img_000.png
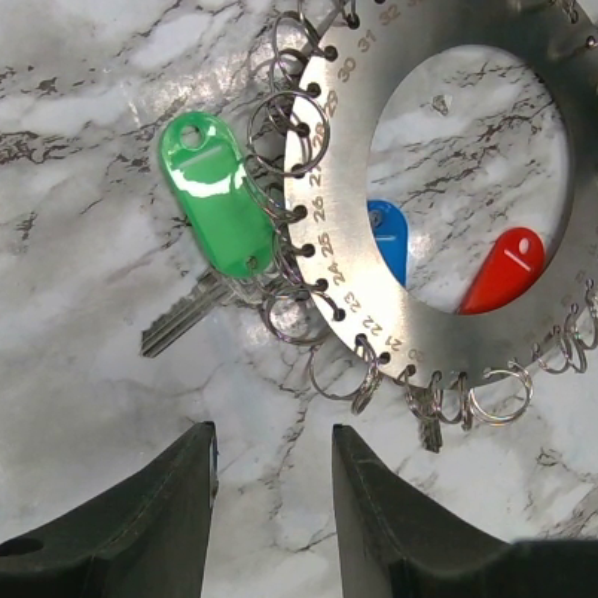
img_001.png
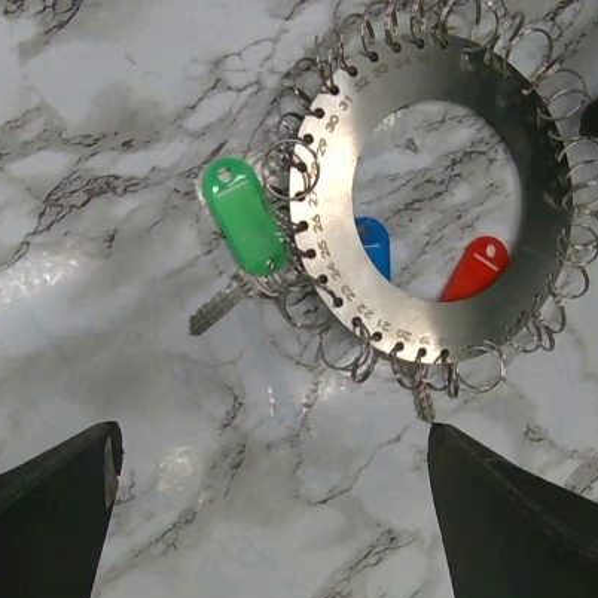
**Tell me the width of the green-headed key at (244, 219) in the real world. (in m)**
0.021

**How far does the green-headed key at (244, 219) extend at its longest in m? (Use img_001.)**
0.050

